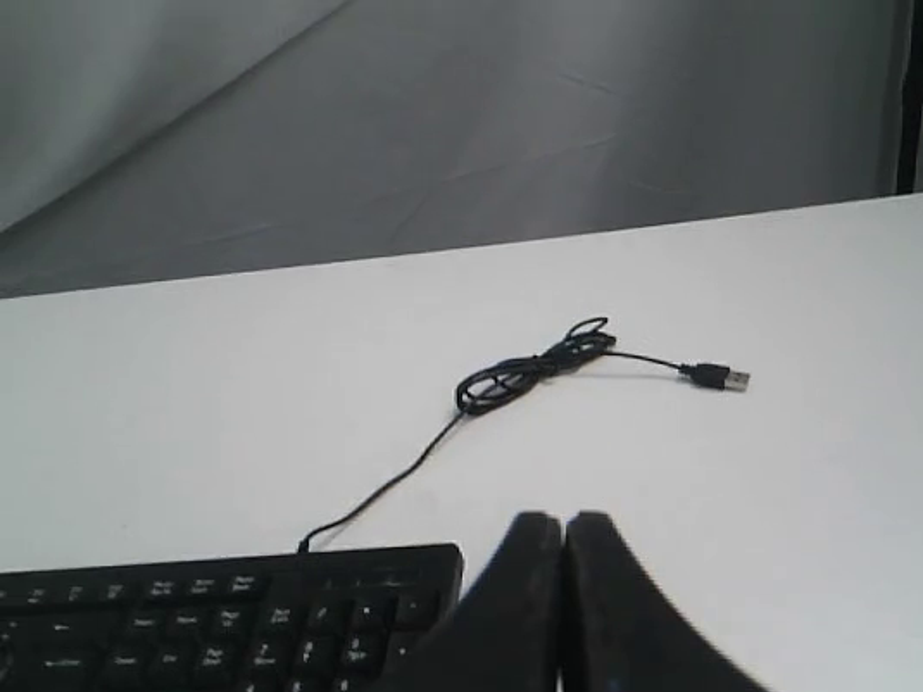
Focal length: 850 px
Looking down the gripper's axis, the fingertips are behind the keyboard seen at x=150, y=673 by 18.9 cm.
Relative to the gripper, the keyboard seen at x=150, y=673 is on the left.
